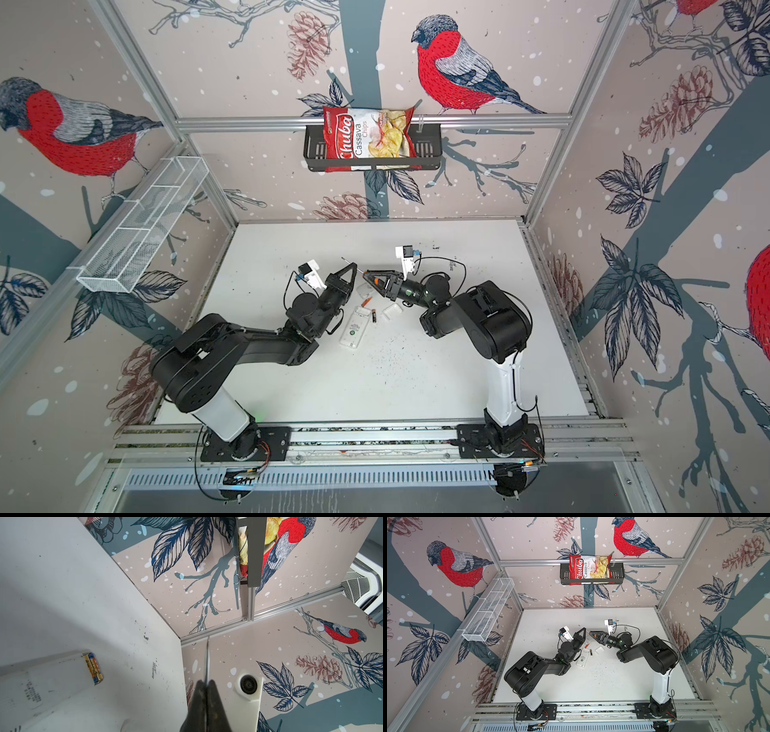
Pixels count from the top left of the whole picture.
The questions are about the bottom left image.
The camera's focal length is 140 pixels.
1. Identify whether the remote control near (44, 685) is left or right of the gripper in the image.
Going by the photo, left.
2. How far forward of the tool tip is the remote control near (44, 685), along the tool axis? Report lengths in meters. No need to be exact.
Approximately 0.05 m.
